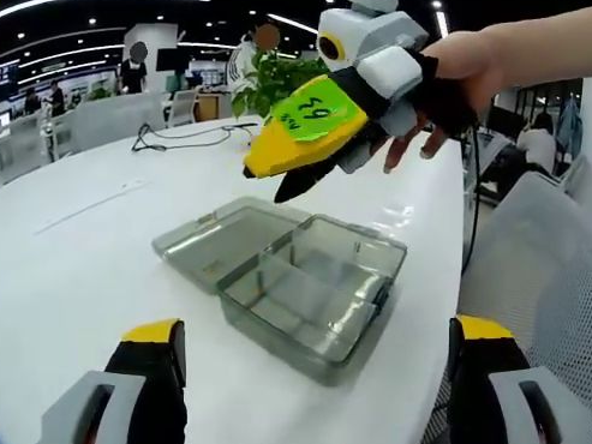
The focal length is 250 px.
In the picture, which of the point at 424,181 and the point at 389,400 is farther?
the point at 424,181

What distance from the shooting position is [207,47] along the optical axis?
4.475 meters

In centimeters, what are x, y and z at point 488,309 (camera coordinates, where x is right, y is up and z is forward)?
(21.1, -10.1, 21.1)

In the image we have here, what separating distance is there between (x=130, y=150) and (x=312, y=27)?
535.9 centimetres

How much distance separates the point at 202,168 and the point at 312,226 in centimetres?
38.6

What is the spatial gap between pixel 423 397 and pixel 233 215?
1.013ft

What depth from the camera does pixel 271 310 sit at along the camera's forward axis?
23.8 cm

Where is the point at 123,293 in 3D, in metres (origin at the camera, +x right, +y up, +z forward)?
(-0.194, -0.081, 0.227)

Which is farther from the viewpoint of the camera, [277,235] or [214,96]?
[214,96]

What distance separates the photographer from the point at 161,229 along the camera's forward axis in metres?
0.342

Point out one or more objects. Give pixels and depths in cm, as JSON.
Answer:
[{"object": "box", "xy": [285, 285], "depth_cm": 24.4}]

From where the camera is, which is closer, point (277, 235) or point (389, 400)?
point (389, 400)

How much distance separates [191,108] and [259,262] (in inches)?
125.97

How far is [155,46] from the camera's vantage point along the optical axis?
3792mm

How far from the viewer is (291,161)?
91 millimetres

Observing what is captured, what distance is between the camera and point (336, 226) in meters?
0.299

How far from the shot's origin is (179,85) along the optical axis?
10.609 feet

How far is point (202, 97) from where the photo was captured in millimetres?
3872
